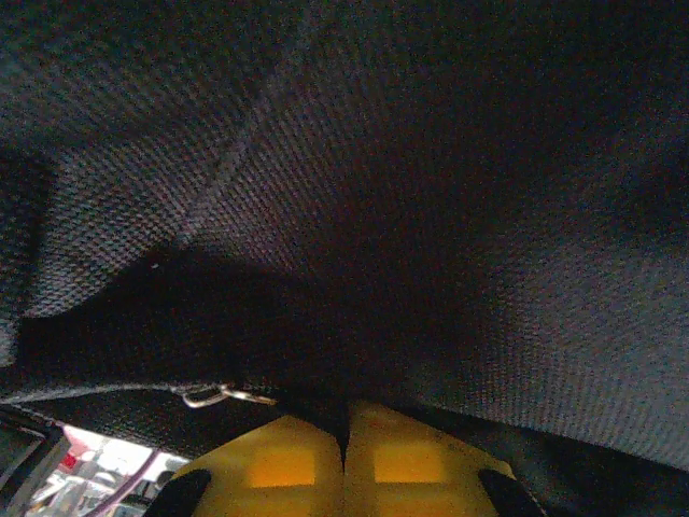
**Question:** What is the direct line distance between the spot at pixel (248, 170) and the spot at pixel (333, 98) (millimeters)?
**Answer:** 20

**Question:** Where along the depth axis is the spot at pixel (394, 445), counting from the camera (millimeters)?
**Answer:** 71

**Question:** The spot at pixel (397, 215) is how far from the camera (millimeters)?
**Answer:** 83

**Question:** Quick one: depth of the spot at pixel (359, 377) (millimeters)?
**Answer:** 93

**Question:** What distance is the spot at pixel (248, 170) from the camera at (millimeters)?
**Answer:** 77

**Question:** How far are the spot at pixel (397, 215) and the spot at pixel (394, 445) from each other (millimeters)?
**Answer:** 41

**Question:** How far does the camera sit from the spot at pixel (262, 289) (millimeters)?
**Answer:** 91

